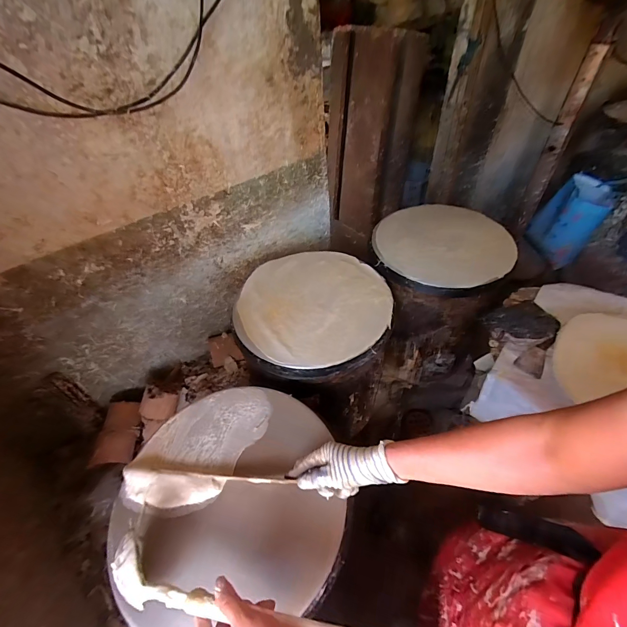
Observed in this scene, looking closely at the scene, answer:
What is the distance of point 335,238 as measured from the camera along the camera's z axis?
2.17 meters

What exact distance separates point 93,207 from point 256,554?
2.355 ft

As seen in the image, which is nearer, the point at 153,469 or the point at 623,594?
the point at 623,594

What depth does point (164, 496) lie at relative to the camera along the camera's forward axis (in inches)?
20.30

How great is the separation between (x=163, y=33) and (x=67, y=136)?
0.26 m

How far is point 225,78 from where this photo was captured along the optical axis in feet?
2.25

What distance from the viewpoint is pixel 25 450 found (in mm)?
875

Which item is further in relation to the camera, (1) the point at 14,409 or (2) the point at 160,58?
(1) the point at 14,409

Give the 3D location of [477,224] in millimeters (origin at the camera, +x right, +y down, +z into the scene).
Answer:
(482, -263, 962)

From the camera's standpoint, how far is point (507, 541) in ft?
1.55

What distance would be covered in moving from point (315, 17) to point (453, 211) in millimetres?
611

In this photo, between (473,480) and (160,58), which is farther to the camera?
(160,58)

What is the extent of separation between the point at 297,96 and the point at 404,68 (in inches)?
28.65

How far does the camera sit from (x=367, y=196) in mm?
1937

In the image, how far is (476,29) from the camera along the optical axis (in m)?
1.20

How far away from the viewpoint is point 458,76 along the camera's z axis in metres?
1.31

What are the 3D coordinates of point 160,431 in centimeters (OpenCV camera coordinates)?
(-28.1, 21.7, 60.1)

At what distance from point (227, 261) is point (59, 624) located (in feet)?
2.95

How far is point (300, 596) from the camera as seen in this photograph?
1.445 ft

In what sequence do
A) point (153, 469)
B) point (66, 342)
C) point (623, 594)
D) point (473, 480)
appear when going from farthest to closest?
1. point (66, 342)
2. point (153, 469)
3. point (473, 480)
4. point (623, 594)

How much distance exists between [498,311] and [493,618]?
30.20 inches

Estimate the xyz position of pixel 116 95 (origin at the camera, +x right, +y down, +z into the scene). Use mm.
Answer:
(-366, -406, 608)

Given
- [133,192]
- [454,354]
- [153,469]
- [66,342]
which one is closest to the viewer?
[153,469]
